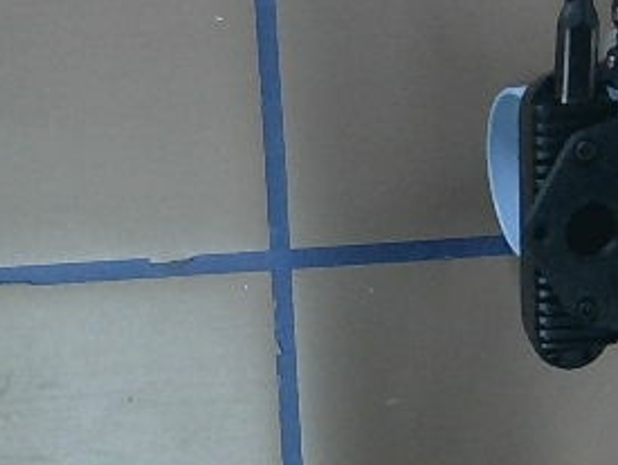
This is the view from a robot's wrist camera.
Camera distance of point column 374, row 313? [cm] about 50.1cm
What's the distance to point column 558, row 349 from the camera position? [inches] about 11.8in
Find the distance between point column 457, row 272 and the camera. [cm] about 50.0cm
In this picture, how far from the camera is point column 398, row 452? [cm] about 50.4cm
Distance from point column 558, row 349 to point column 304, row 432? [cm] about 22.5cm
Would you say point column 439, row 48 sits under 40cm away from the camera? nope
